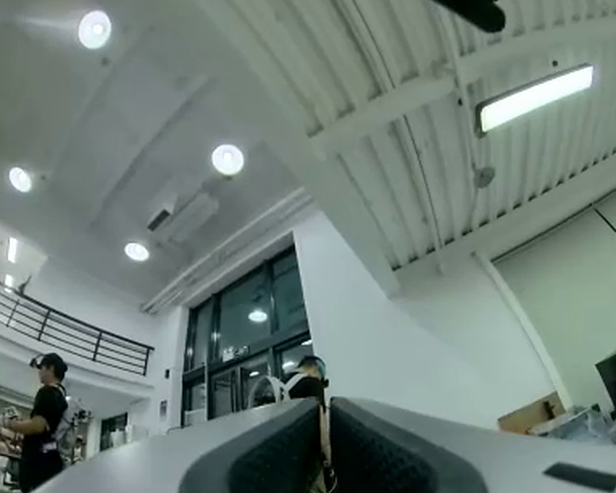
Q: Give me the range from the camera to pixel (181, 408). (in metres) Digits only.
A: 4.241
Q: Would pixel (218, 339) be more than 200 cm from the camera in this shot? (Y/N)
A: Y
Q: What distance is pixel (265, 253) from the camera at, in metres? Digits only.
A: 5.077
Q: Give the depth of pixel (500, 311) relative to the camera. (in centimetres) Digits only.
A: 206.4
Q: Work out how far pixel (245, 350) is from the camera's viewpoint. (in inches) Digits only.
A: 159.0
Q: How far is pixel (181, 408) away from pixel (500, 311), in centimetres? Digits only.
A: 595.4
